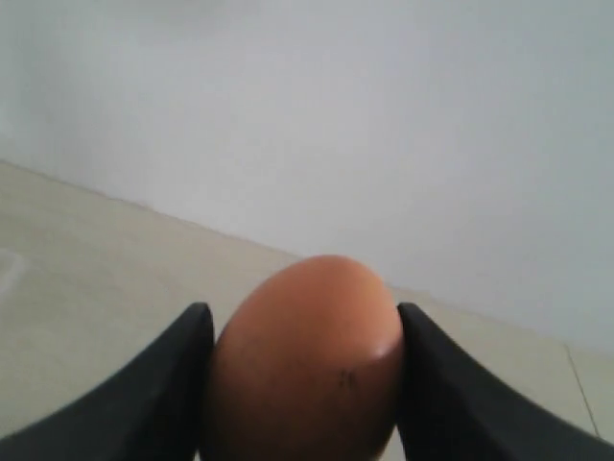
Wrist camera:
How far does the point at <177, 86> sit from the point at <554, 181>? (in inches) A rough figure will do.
16
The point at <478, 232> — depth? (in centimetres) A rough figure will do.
54
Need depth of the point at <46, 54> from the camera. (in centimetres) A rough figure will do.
51
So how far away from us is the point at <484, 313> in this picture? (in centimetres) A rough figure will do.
61
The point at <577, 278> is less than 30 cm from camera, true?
nope
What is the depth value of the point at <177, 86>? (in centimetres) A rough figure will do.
50
